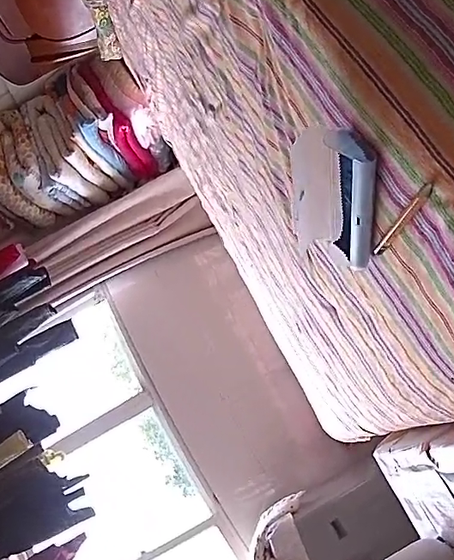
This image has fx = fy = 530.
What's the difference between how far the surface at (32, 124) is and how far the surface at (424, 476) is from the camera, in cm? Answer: 184 cm
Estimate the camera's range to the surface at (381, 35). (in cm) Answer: 38 cm
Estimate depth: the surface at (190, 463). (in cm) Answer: 277 cm
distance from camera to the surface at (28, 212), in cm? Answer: 283 cm
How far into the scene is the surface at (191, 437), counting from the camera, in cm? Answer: 282 cm
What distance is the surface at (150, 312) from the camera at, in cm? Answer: 306 cm
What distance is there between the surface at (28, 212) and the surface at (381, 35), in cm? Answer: 276 cm
